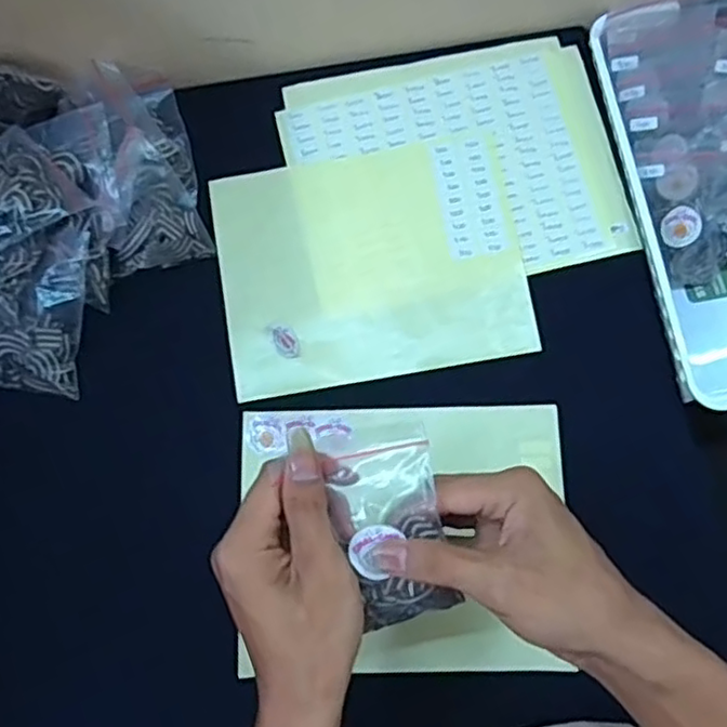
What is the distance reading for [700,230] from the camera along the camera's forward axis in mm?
518

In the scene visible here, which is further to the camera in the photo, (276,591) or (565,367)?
(565,367)

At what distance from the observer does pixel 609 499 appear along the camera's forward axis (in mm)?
545

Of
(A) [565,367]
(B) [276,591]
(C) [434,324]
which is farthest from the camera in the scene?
(A) [565,367]

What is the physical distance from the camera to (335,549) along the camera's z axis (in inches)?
12.77

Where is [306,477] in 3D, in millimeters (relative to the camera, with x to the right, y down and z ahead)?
(-27, 54, 328)

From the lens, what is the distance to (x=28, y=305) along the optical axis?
46.7cm

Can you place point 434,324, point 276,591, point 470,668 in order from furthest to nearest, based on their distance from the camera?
point 434,324
point 470,668
point 276,591

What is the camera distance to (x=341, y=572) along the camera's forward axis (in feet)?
1.054

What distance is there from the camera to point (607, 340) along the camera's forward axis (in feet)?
1.755

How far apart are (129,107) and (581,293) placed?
355 millimetres

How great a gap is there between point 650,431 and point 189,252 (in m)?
0.369

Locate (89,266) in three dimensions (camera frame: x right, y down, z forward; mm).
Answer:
(-186, -66, 471)

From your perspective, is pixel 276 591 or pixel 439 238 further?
pixel 439 238

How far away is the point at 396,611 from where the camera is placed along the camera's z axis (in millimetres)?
348

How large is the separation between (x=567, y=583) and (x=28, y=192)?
1.298 ft

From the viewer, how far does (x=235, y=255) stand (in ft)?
1.618

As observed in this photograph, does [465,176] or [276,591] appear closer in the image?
[276,591]

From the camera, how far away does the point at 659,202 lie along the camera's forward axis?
524mm

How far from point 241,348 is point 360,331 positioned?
0.272 feet

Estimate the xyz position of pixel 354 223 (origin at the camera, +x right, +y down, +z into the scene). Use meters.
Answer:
(-0.007, -0.099, 0.493)

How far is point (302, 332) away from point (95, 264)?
14.8 cm

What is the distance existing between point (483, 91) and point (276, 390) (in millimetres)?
267
